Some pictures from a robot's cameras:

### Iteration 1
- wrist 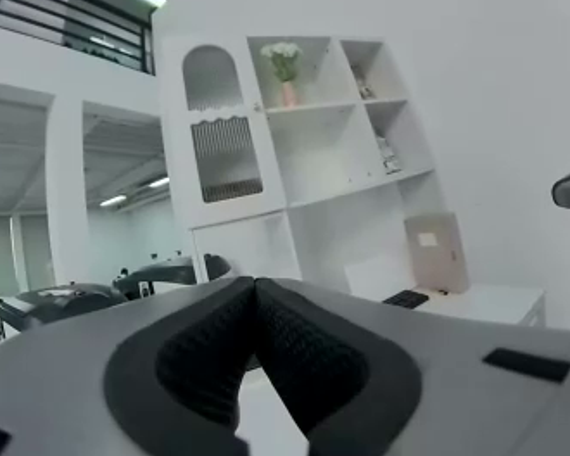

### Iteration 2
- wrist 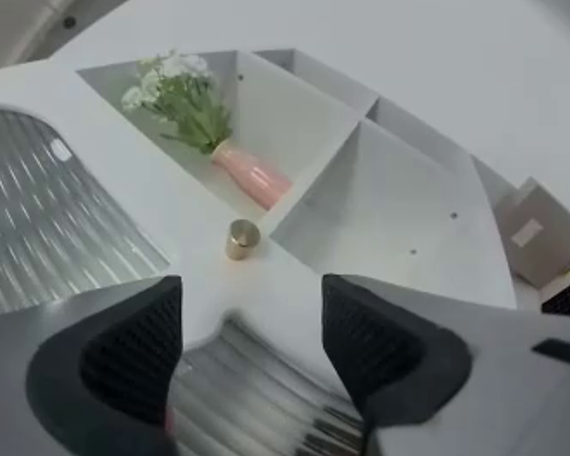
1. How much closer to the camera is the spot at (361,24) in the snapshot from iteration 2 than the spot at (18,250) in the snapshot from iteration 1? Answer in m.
3.04 m
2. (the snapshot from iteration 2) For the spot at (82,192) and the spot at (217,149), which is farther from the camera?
the spot at (217,149)
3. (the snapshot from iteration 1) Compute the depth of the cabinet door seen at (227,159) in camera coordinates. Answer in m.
0.73 m
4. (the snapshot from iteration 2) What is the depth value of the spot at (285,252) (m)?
0.19 m
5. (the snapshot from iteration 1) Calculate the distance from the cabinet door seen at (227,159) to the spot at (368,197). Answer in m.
0.90 m
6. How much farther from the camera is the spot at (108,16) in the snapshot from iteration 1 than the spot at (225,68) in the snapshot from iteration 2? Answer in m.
1.26 m
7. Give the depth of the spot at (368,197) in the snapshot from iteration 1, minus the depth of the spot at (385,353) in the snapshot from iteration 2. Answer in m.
1.30 m
